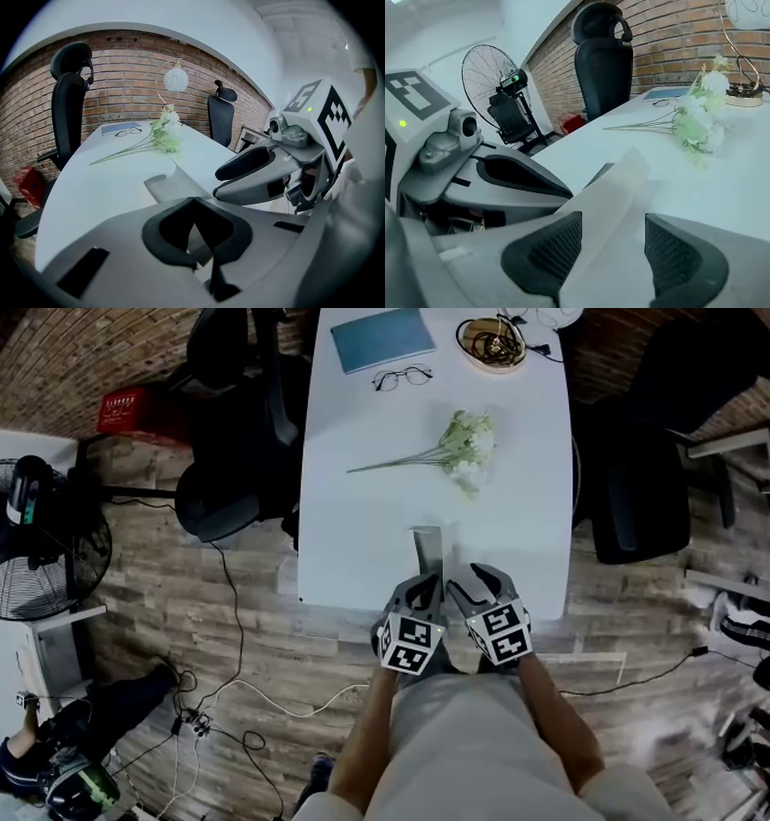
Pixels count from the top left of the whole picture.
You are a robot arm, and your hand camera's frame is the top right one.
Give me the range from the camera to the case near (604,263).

I'd estimate 12.5 cm.

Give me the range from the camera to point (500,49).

I'd estimate 210.1 cm.

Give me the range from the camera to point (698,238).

I'd estimate 4.5 cm.

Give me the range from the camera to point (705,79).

I'd estimate 14.9 cm.

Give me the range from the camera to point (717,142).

I'd estimate 14.3 cm.

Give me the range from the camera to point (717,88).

I'd estimate 13.5 cm.

